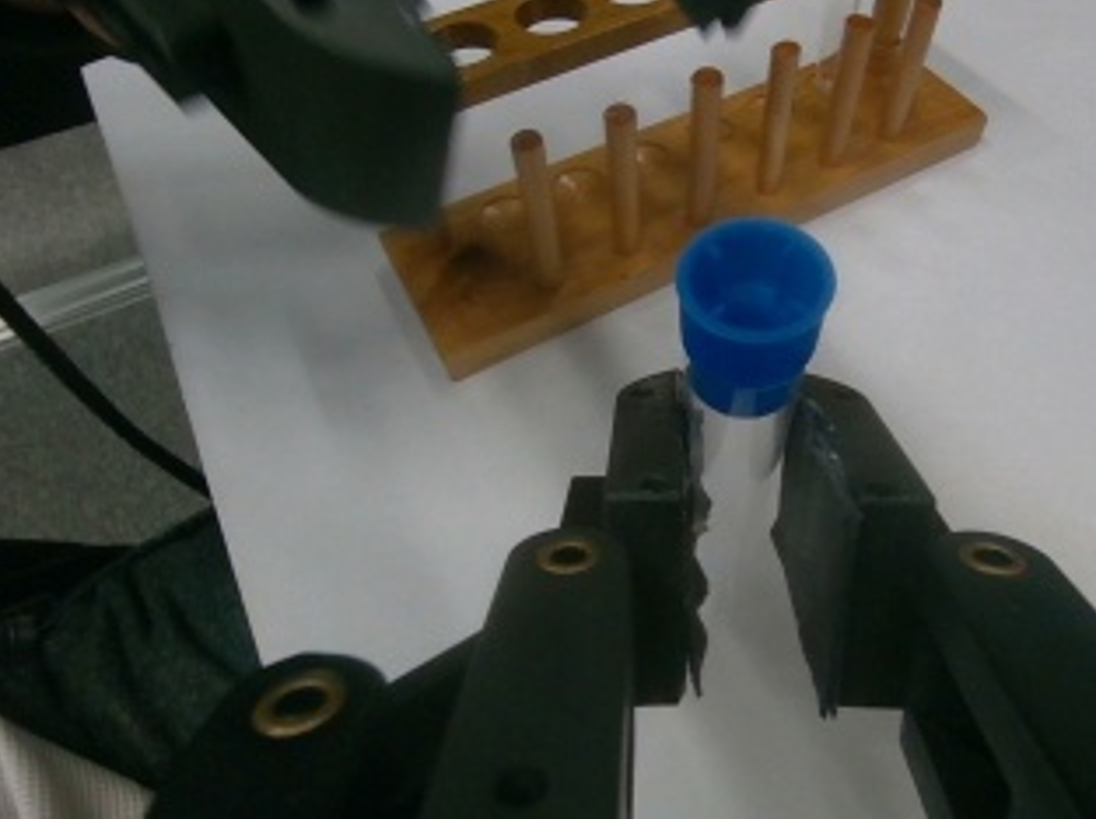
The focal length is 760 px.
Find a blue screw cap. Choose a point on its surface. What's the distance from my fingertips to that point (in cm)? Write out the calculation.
Where the fingertips would meet: pixel (721, 442), depth ≈ 11.2 cm
Blue screw cap: pixel (754, 320), depth ≈ 6.8 cm
Forward = object depth − fingertip depth = 6.8 − 11.2 = -4.4 cm
Right of the fingertips ≈ 0.0 cm
Down from the fingertips ≈ -1.4 cm
Total distance = √(forward² + right² + down²) = √((-4.4)² + 0.0² + (-1.4)²) = 4.6 cm
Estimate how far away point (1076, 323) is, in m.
0.269
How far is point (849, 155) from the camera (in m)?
0.298
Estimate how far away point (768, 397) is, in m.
0.077
